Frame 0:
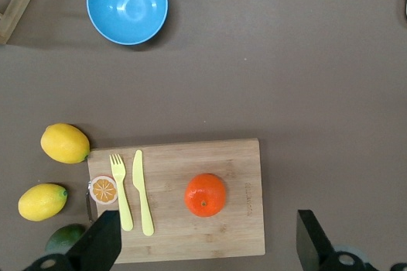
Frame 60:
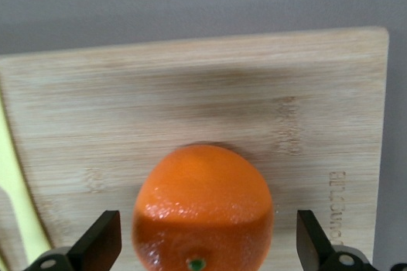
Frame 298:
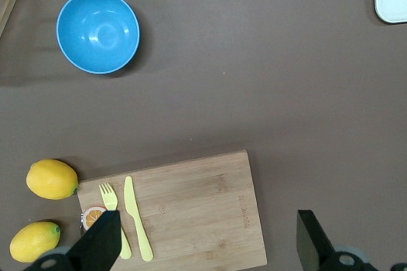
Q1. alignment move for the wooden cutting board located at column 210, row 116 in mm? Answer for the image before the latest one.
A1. right: 0 millimetres, then up: 54 millimetres

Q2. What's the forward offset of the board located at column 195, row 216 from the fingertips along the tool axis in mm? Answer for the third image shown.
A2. about 394 millimetres

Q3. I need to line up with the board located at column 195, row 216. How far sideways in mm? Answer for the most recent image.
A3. left: 54 millimetres

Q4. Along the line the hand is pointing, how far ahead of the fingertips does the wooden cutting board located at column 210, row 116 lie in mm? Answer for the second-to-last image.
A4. about 15 millimetres

